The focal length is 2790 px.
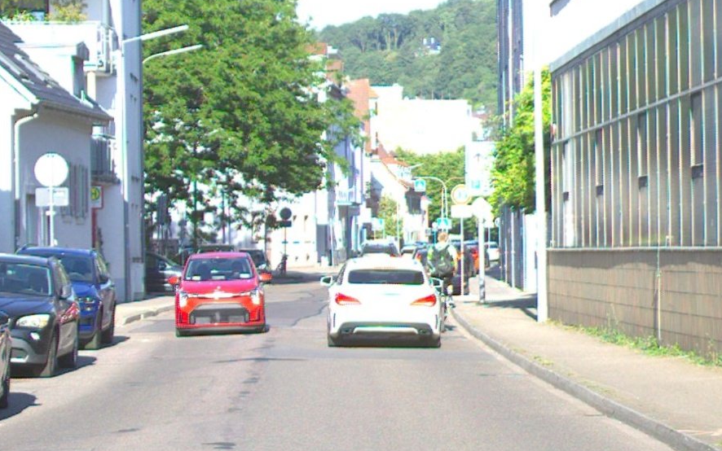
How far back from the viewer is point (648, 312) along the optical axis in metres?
40.5

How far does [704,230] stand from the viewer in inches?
1394

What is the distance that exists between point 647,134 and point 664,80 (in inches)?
81.2

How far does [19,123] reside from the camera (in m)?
58.4

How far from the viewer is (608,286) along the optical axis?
4550 centimetres

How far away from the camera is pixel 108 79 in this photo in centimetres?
6929

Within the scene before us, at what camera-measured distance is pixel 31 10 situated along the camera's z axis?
243 ft

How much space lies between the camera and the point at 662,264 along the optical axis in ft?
127

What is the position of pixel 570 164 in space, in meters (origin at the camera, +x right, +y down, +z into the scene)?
(4.15, -1.20, 55.23)

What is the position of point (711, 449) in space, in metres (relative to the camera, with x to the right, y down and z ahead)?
(2.69, 1.71, 21.32)

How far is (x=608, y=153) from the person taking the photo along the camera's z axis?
4645 centimetres

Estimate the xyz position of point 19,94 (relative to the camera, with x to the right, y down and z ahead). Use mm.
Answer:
(-7084, -2695, 58435)

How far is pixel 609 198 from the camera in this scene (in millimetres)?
46374

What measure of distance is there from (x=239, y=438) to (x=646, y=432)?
385 centimetres
